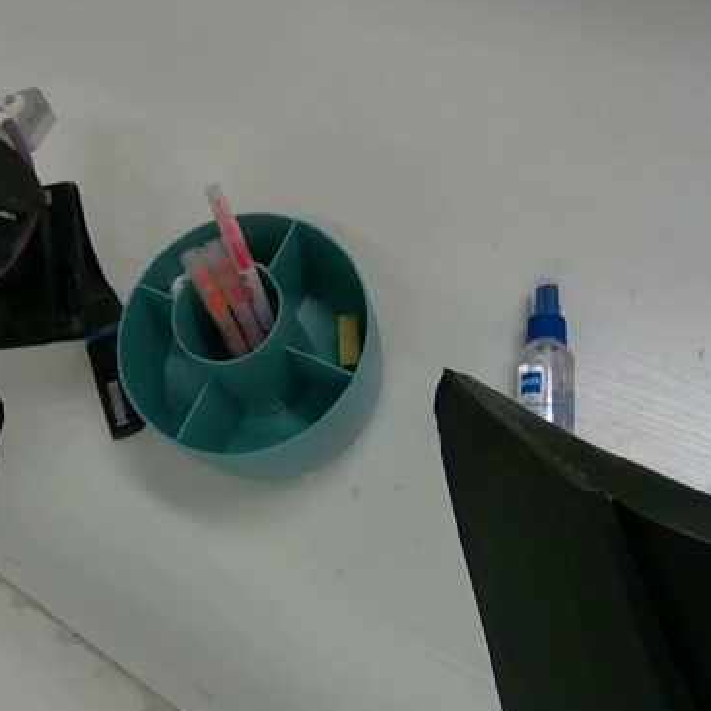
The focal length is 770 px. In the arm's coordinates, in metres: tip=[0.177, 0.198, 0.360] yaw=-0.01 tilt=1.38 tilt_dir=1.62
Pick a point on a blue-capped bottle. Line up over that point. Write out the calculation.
Blue-capped bottle: pixel (548, 370)
Going straight down, the gripper lands at: (405, 602)
Error right in the picture ≈ 0.098 m
Error up in the picture ≈ 0.118 m
Picture right, in the arm's axes = (cos(yaw), sin(yaw)) = (cos(-0.01), sin(-0.01)) = (1.000, -0.010)
Picture up, in the arm's axes = (-sin(yaw), cos(yaw)) = (0.010, 1.000)
Move = error right × picture right + error up × picture up = 0.098 × (1.000, -0.010) + 0.118 × (0.010, 1.000) = (0.099, 0.117) m
New position = tip + move = (0.177, 0.198) + (0.099, 0.117) = (0.276, 0.315) m
Distance to move = √(0.099² + 0.117²) = 0.153 m
Already lined up (within 0.02 m)? 0.153 ≥ 0.02, so no
